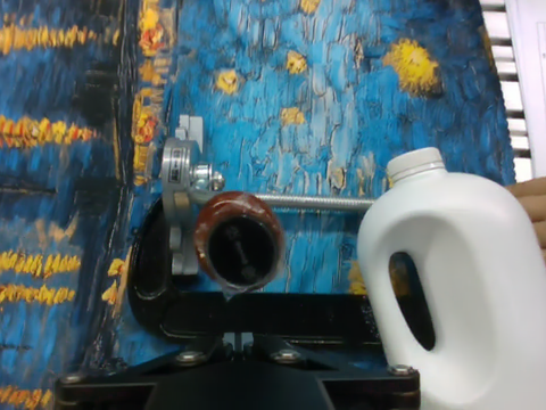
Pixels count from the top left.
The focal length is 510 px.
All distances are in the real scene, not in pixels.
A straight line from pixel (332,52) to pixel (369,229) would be 8.8 inches long.
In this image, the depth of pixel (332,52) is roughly 20.9 inches.
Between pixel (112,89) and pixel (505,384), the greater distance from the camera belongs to pixel (112,89).
